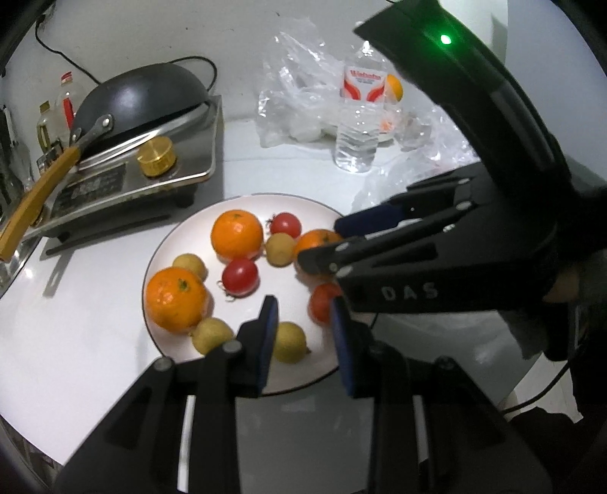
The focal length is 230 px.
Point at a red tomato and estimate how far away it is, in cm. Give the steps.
Pixel: (241, 275)
Edge pixels: (240, 258), (240, 296)
Apparent span = 296 - 258 = 38 px
Actual span ≈ 2.7 cm
Distance from the camera = focal length × actual span / apparent span = 230 × 2.7 / 38 = 16.3 cm
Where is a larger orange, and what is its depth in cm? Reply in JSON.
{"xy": [178, 299], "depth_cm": 12.4}
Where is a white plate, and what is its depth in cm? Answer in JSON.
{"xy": [190, 235], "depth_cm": 19.0}
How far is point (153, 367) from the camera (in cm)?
6.2
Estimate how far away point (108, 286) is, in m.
0.173
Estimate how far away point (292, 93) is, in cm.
31.1
